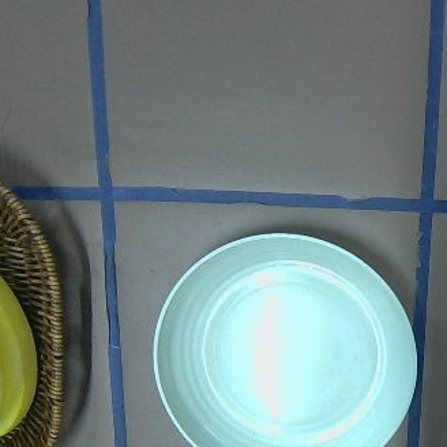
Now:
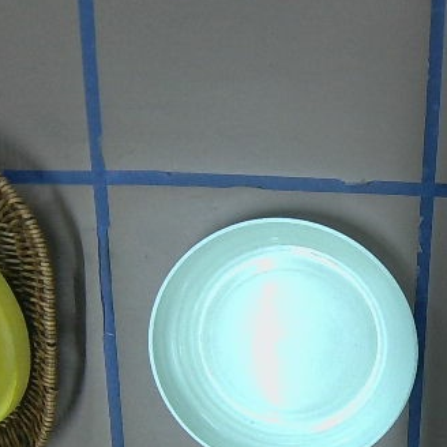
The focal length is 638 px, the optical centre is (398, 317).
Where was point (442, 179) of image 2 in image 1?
[440, 195]
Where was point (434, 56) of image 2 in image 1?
[432, 77]
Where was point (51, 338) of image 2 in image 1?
[57, 351]
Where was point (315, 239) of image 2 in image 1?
[317, 254]
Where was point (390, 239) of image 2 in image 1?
[390, 254]
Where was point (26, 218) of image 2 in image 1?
[35, 234]
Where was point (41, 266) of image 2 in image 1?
[49, 280]
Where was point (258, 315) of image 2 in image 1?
[260, 328]
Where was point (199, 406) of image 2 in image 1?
[202, 418]
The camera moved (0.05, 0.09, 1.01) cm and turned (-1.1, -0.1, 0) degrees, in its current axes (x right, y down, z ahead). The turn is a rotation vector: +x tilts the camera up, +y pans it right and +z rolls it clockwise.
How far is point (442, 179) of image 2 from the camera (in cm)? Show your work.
In image 1: (440, 195)
Lens distortion: small
Without the rotation = (440, 195) rotated by (1.1, 0.1, 0) degrees = (441, 182)
Shift in y = 182 − 179 = 3 px, too small to triangulate
Estimated depth ≈ 46.1 cm
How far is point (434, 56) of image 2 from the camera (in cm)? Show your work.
In image 1: (432, 77)
Lens distortion: small
Without the rotation = (432, 77) rotated by (1.1, 0.1, 0) degrees = (433, 63)
Shift in y = 63 − 56 = 7 px, too small to triangulate
Estimated depth ≈ 44.0 cm
